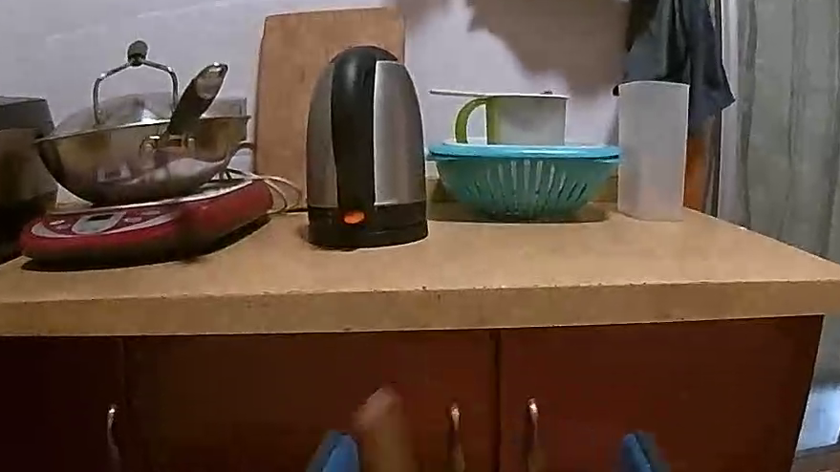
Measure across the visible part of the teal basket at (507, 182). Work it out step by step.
Actual size ≈ 23.3 cm
Edge pixels: (441, 180), (603, 183)
Size in the image = √((603 - 441)² + (183 - 180)²) = 162 px
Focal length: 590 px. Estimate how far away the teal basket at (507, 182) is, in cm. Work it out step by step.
Depth = focal length × actual size / size in the image = 590 × 23.3 / 162 = 84.9 cm
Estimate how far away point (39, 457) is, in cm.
52.0
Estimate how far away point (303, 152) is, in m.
0.95
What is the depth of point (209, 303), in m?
0.49
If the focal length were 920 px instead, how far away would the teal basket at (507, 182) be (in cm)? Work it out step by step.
Depth = focal length × actual size / size in the image = 920 × 23.3 / 162 = 132.3 cm
